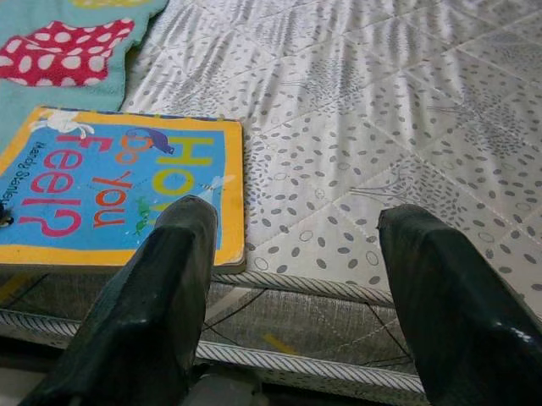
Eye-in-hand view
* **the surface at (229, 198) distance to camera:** 27 centimetres
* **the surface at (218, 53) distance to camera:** 40 centimetres
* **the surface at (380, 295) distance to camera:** 23 centimetres
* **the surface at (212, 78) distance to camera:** 38 centimetres
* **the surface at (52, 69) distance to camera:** 36 centimetres
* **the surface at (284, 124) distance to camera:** 33 centimetres
